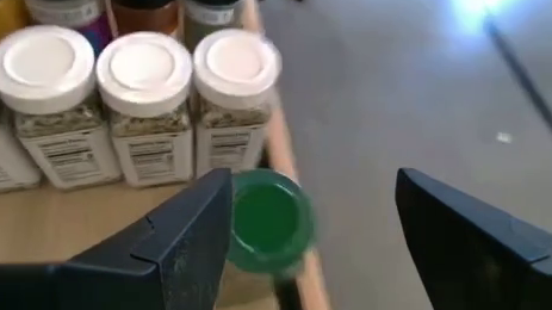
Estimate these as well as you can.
Q: Would a gripper entering from the right border of the photo reach the pale lid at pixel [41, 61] sooner than one entering from the left border?
A: No.
Q: With sorted(objs, key=lambda o: -o.x), would the pale lid appear before or after a detection at the image's centre column?
A: After.
